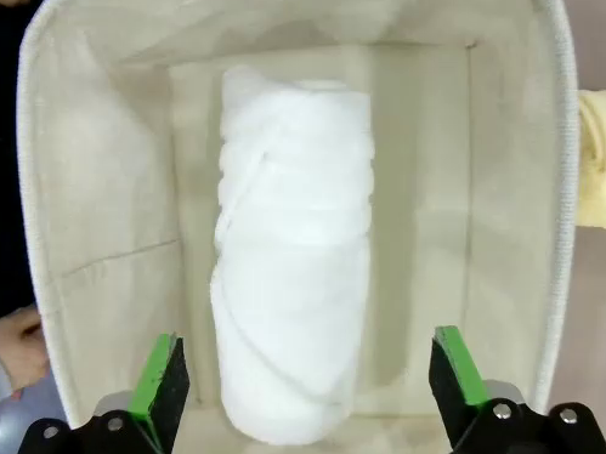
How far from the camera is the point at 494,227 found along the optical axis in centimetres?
22.6

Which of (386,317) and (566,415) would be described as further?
(386,317)

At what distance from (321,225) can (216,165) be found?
0.105m

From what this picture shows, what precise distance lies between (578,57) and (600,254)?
137 mm

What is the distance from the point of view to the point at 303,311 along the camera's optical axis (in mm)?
223

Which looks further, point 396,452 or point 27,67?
point 396,452

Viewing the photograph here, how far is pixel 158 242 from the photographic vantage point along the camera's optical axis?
0.273 metres

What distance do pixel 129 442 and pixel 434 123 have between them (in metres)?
0.243

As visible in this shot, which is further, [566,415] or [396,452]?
[396,452]

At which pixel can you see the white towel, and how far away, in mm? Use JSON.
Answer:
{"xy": [290, 287], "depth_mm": 221}

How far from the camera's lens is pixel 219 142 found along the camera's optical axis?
0.929 ft

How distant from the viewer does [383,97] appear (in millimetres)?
265

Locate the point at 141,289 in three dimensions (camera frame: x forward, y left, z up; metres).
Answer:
(0.257, 0.099, -0.039)

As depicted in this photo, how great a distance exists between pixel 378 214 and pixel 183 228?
0.436ft

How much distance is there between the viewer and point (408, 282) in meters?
0.286

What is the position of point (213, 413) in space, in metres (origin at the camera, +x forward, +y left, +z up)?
(0.313, 0.069, -0.143)

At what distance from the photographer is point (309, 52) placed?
267 mm

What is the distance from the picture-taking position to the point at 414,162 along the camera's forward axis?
270mm
